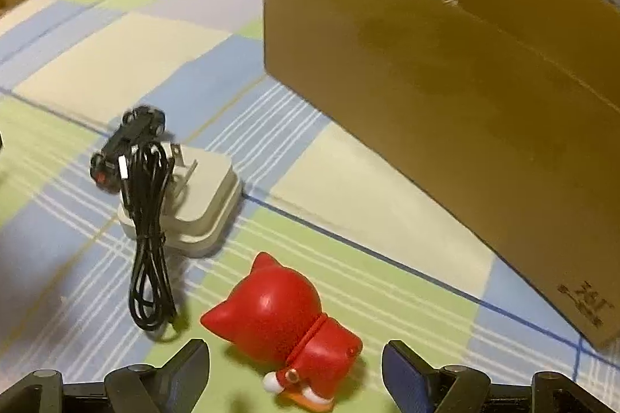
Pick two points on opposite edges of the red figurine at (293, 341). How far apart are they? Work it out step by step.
Physical size ≈ 6.3 cm
Edges: (237, 284), (337, 386)
Size in the image = √((337 − 237)² + (386 − 284)²) = 143 px
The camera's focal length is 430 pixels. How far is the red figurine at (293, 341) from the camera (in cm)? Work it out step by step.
Distance from the camera = focal length × physical size ÷ size in the image = 430 × 6.3 ÷ 143 = 18.9 cm
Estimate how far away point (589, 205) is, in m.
0.18
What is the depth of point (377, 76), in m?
0.25
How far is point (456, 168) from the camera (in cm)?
23.8
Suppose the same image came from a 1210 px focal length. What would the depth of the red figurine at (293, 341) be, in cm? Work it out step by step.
Distance from the camera = focal length × physical size ÷ size in the image = 1210 × 6.3 ÷ 143 = 53.3 cm
